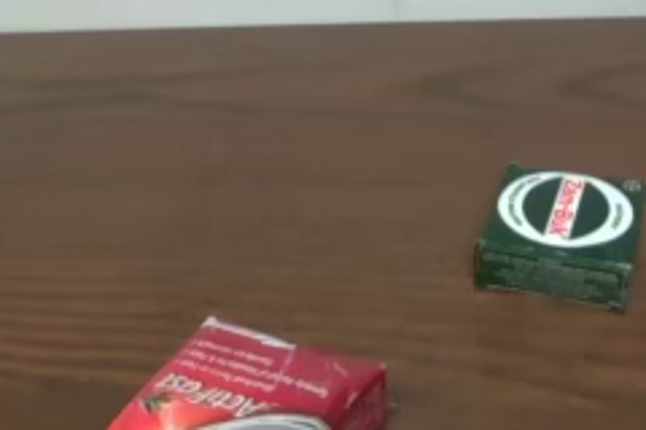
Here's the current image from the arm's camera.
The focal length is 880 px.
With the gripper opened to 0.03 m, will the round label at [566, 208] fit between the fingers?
No.
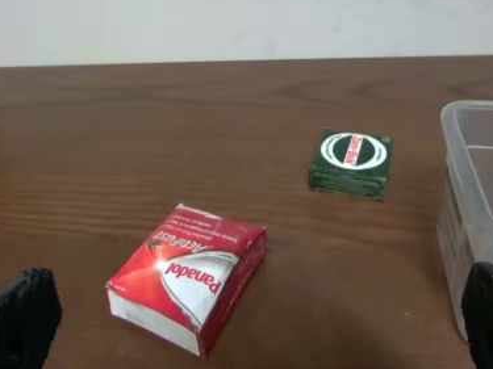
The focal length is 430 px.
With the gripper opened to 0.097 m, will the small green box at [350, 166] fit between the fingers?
Yes.
